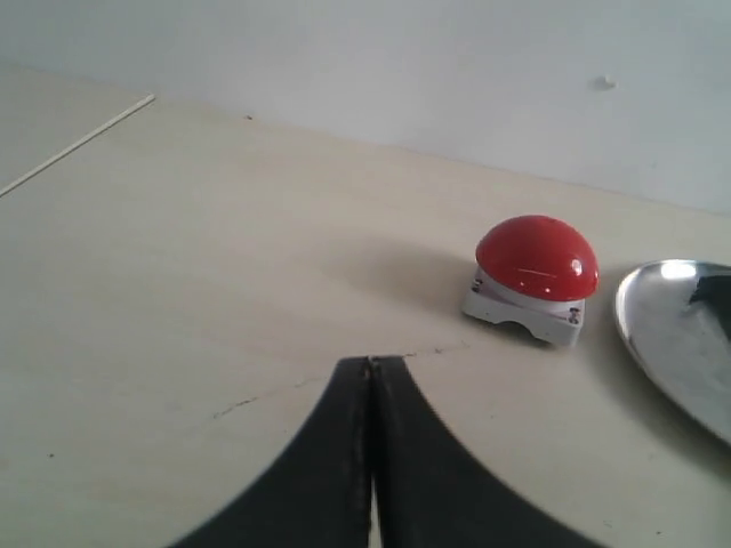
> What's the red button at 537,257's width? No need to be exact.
3 inches.
